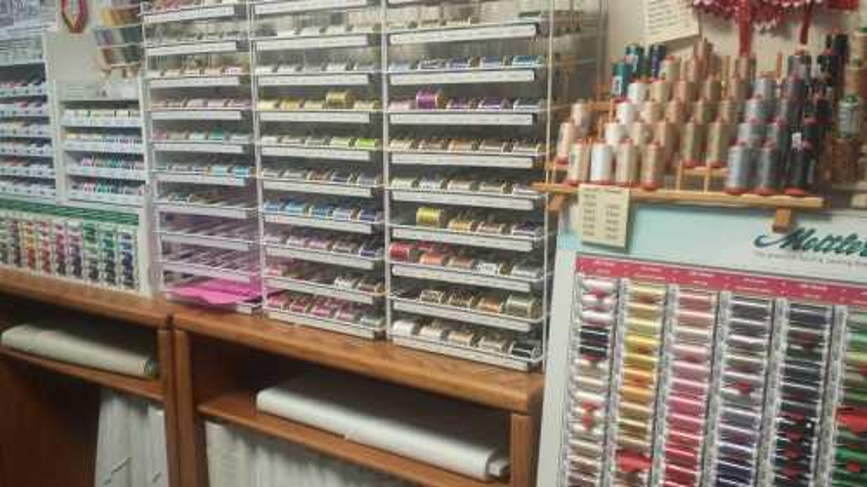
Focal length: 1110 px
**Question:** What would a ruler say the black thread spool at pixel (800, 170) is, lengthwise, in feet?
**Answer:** 0.2 feet

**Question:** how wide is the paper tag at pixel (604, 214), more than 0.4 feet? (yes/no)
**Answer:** no

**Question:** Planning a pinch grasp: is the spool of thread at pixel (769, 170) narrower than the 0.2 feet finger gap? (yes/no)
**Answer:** yes

